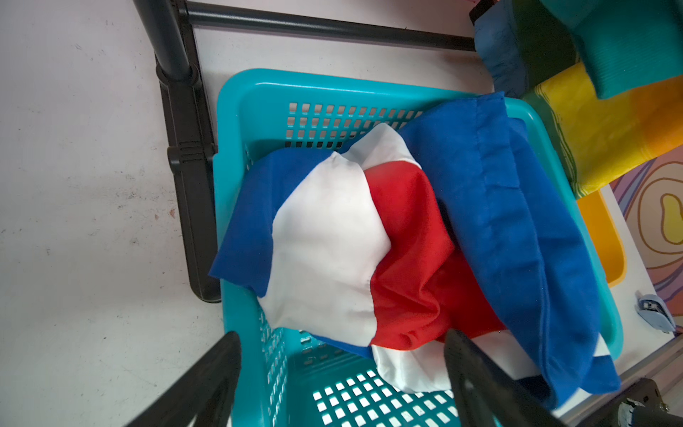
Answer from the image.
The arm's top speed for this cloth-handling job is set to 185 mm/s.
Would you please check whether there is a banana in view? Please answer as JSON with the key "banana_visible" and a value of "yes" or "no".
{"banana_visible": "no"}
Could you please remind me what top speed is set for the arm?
The arm's top speed is set to 185 mm/s.
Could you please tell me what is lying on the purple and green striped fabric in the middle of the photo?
I'm sorry, but the fabric in the middle of the photo is blue, white and red rather than purple and green.
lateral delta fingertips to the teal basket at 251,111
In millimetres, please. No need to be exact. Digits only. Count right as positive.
-69
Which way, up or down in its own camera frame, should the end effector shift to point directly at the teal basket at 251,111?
up
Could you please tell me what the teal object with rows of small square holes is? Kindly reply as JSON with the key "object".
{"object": "plastic basket"}
